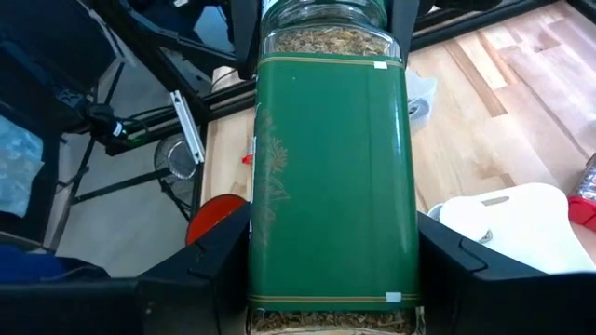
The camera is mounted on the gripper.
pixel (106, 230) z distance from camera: 6.1 ft
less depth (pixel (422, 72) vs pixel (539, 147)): pixel (539, 147)
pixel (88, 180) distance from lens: 7.3 ft
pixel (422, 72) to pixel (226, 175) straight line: 1.4 ft
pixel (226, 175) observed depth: 1.9 ft
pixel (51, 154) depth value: 7.6 ft
